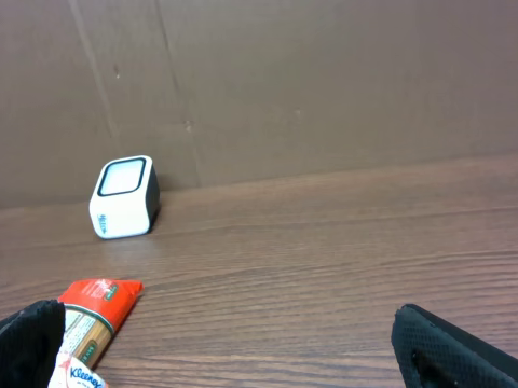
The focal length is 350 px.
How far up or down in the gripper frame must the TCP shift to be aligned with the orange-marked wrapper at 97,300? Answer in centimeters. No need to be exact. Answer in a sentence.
You'd move 18 cm down.
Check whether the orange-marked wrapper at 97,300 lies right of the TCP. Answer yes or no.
no
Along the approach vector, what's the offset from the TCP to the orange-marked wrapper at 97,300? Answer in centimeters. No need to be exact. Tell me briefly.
Approximately 21 cm.
